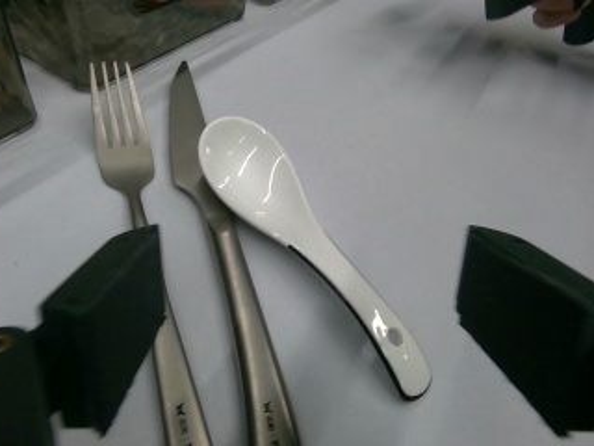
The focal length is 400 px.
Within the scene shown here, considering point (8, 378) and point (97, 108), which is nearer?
point (8, 378)

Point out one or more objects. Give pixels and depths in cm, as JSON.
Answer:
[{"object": "fork", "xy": [123, 140], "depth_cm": 18.9}]

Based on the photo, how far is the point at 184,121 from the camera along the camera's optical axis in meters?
0.20

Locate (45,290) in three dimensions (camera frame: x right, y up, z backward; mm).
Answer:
(-89, -24, -137)

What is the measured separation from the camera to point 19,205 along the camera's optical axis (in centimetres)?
15.6

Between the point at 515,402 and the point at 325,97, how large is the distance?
18.7 centimetres

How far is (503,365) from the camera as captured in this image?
81mm

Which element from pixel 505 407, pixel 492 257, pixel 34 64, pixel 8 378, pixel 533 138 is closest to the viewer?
pixel 8 378

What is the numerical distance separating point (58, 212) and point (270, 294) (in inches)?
3.63

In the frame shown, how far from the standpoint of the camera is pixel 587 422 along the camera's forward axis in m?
0.07

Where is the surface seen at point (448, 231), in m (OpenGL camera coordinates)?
(0.073, -0.004, -0.200)

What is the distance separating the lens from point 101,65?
0.20m

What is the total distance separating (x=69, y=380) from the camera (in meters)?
0.06

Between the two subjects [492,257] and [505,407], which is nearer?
[492,257]

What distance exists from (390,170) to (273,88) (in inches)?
3.48

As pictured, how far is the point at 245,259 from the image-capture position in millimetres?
164

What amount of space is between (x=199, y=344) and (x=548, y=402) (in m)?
0.10

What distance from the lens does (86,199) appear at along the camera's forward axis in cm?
16.5
